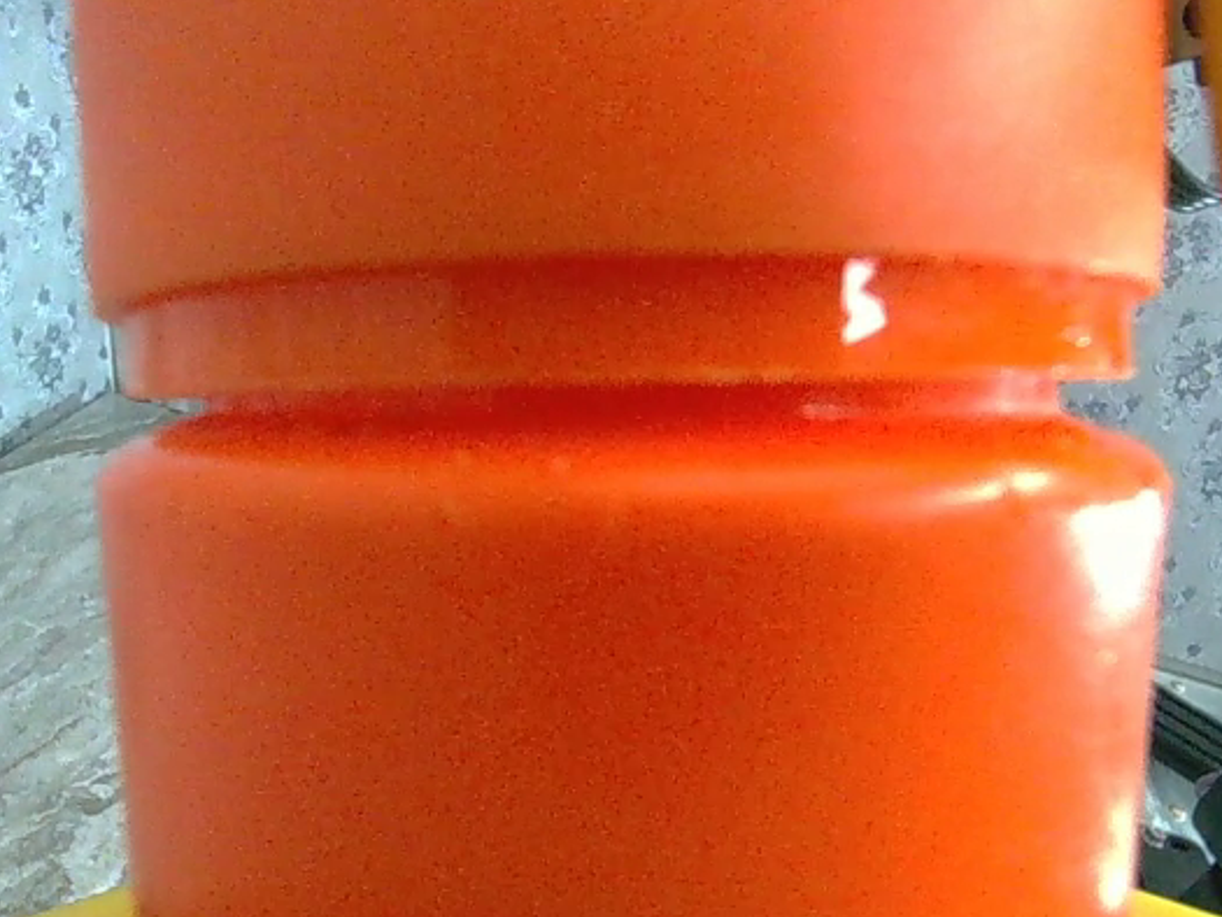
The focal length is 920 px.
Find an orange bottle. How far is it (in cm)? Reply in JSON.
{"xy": [634, 580], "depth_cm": 4.2}
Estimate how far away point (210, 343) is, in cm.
4.9
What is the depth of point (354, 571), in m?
0.044
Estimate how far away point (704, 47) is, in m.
0.040
